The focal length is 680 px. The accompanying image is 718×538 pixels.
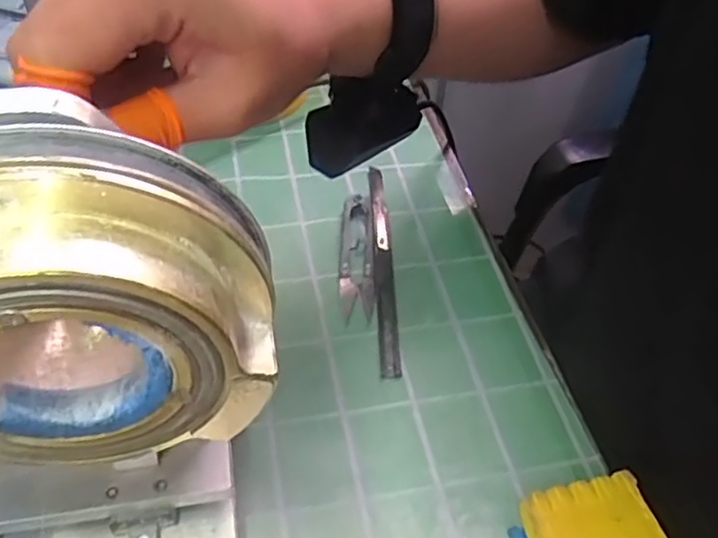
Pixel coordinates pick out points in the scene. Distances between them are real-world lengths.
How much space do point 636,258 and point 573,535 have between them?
200mm

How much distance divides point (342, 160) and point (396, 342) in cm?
10.9

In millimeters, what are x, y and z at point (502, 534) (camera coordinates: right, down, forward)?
(67, 124, 316)

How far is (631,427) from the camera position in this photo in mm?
416

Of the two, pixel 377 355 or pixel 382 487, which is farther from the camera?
pixel 377 355

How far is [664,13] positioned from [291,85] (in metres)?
0.225

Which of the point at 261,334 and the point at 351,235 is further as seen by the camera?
the point at 351,235

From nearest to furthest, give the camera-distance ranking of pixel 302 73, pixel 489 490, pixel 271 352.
pixel 271 352 < pixel 302 73 < pixel 489 490

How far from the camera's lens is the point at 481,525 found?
320 mm

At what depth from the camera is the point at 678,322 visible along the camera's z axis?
1.369 feet

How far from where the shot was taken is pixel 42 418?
207mm

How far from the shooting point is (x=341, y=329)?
1.291 ft

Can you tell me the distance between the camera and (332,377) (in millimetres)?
372

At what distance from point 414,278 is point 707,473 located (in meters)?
0.203

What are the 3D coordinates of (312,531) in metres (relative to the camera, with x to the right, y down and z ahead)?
(-0.021, 0.122, 0.315)

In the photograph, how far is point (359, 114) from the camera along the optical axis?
0.345 m

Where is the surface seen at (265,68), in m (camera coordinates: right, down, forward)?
(-0.035, -0.075, 0.253)

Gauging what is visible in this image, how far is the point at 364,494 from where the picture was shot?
13.00 inches

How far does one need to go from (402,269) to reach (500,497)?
15.2cm

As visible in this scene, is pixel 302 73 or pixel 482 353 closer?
pixel 302 73

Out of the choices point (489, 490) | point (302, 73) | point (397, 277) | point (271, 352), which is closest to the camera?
point (271, 352)

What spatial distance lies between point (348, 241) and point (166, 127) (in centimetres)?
20.9

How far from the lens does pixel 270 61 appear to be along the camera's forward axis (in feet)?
0.836
